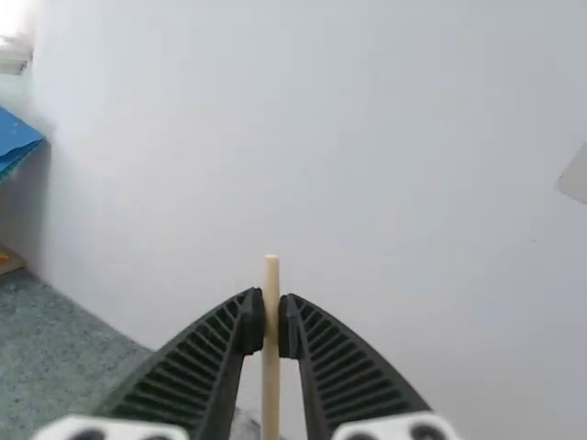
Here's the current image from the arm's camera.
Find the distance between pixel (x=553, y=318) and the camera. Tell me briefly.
About 304 mm from the camera.

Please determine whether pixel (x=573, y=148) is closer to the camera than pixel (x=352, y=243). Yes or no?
Yes

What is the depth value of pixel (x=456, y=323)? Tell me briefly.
I'd say 334 mm.

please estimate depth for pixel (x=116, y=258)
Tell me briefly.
It's roughly 470 mm from the lens.

